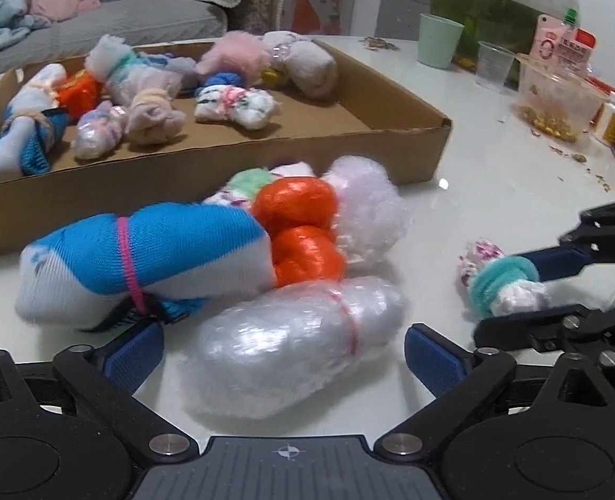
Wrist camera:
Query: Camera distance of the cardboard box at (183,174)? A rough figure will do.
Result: 19 cm
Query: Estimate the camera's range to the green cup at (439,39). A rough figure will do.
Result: 53 cm
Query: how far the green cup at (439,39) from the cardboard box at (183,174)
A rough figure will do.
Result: 52 cm
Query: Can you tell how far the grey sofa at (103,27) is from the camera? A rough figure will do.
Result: 93 cm
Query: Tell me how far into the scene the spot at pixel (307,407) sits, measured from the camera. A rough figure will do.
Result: 14 cm
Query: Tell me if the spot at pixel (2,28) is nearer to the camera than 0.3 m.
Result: Nope
